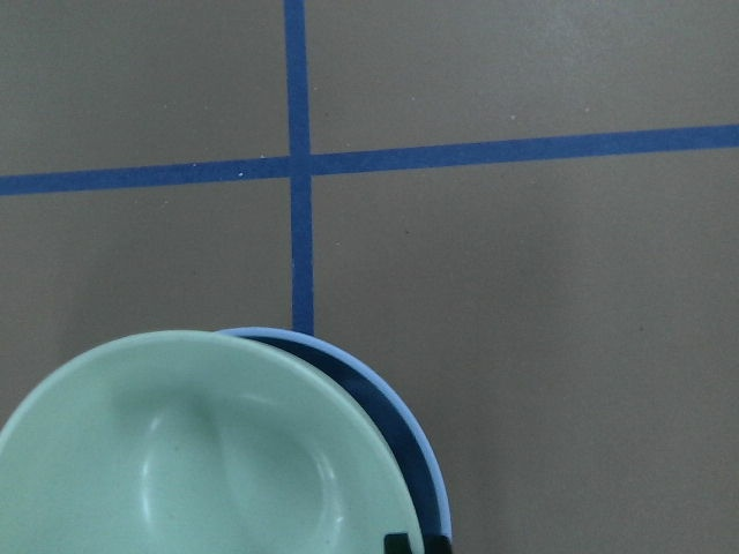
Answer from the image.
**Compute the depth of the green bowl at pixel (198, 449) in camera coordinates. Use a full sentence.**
From where the picture was taken, the green bowl at pixel (198, 449) is about 0.201 metres away.

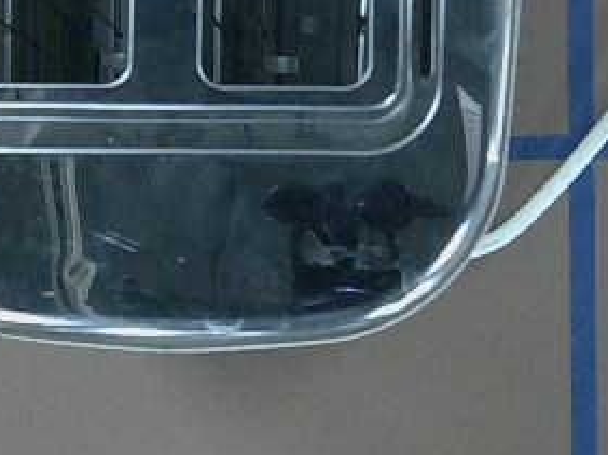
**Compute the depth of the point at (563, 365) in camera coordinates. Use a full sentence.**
From where the picture was taken, the point at (563, 365) is about 0.394 metres away.

